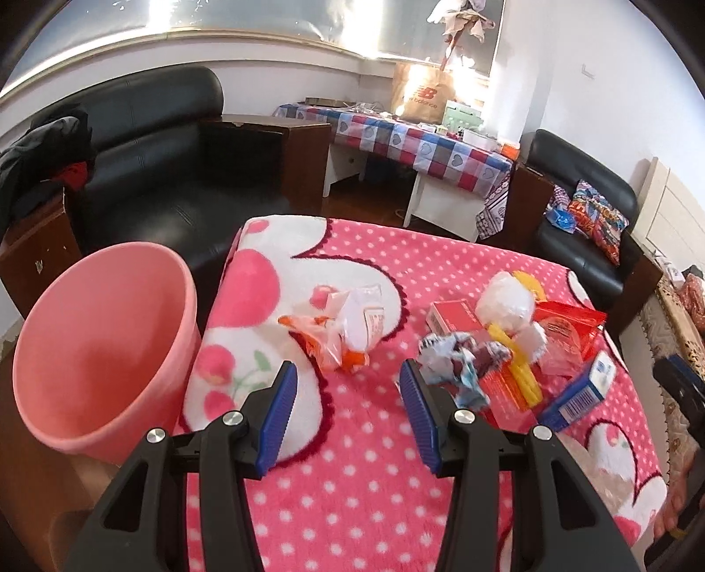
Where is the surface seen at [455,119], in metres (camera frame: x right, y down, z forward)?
(0.565, -0.964, 1.146)

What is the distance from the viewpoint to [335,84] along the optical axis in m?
1.520

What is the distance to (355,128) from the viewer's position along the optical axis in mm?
1166

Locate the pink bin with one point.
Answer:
[105, 347]

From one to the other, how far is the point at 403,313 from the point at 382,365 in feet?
0.212

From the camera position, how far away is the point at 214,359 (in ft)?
0.580

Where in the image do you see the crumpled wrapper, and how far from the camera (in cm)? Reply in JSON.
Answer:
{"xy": [339, 328], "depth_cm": 18.0}

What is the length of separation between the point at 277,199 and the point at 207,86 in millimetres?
670

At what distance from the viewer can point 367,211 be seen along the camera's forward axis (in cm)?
149.2

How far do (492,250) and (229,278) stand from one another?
334 mm

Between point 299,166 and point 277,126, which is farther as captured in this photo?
point 299,166

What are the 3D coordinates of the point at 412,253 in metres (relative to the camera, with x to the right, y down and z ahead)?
(0.074, -0.054, 0.317)

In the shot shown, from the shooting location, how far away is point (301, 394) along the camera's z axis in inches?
7.15

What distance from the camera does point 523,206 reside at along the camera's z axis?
91.0 centimetres

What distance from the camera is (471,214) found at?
116.1 cm

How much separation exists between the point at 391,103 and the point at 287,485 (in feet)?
5.815

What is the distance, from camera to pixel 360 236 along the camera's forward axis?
31.8cm

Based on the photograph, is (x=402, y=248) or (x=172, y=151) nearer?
(x=402, y=248)

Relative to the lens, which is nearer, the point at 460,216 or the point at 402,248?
the point at 402,248
